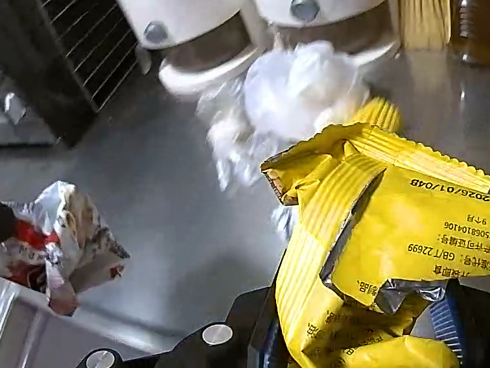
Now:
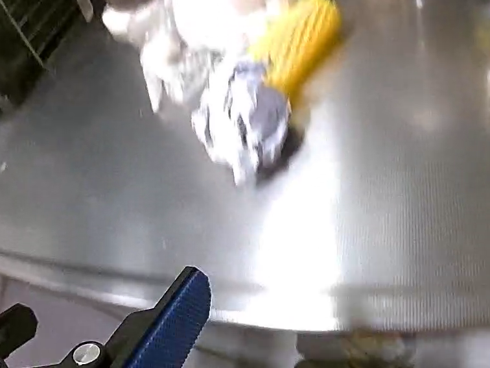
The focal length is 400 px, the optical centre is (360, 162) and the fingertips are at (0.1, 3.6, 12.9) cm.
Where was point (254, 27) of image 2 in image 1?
[320, 121]
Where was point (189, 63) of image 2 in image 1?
[257, 147]
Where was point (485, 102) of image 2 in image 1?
out of view
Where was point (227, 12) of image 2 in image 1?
[298, 107]
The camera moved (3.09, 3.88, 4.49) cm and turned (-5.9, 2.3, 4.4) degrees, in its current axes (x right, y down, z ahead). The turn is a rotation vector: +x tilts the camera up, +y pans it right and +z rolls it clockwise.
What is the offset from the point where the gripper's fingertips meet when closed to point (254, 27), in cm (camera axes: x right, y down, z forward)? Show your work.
Same point in image 1: (320, 121)
Lens distortion: too large to triangulate
Depth ≈ 28.5 cm
Right of the camera ≈ -8.1 cm
Down from the camera ≈ -10.3 cm
Offset = (right, down, depth) - fingertips = (-8.1, -10.3, 28.5) - (0.1, 3.6, 12.9) = (-8.2, -13.9, 15.6) cm
If I closed now, would that point be between the fingertips? no
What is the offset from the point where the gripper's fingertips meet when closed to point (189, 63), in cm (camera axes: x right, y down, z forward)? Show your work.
Same point in image 1: (257, 147)
Lens distortion: too large to triangulate
Depth ≈ 30.3 cm
Right of the camera ≈ -14.2 cm
Down from the camera ≈ -8.2 cm
Offset = (right, down, depth) - fingertips = (-14.2, -8.2, 30.3) - (0.1, 3.6, 12.9) = (-14.3, -11.8, 17.4) cm
If I closed now, would that point be between the fingertips? no
